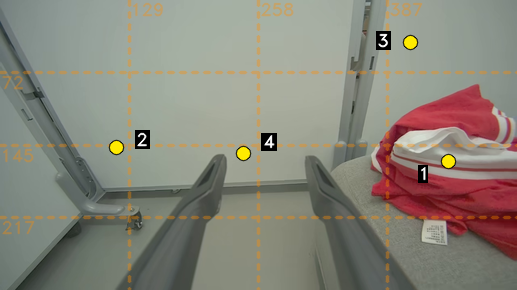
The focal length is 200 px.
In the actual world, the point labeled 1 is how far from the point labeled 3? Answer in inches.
16.8 inches
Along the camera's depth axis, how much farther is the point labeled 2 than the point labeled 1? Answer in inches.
17.9 inches
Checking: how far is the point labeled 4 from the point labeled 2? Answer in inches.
17.2 inches
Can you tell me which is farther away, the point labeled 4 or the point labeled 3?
The point labeled 4
